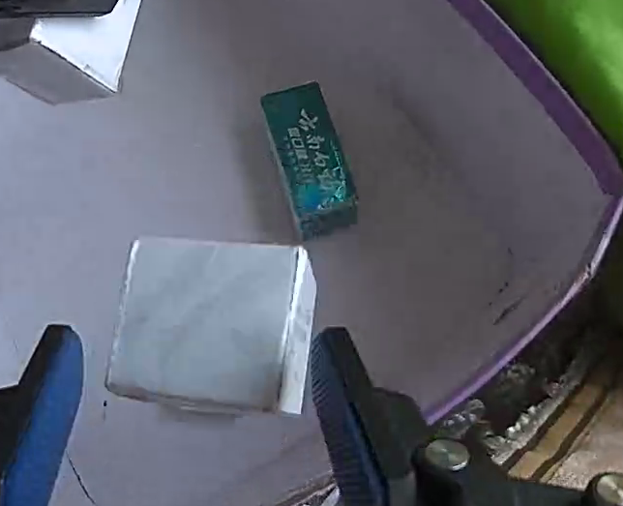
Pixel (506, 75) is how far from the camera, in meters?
0.203 m.

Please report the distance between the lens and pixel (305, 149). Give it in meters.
0.276 m.

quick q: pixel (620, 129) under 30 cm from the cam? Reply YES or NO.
YES.

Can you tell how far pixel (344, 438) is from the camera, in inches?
3.8 in.

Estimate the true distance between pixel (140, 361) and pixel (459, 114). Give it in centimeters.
18.8 cm.

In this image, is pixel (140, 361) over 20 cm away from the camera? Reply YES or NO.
NO.

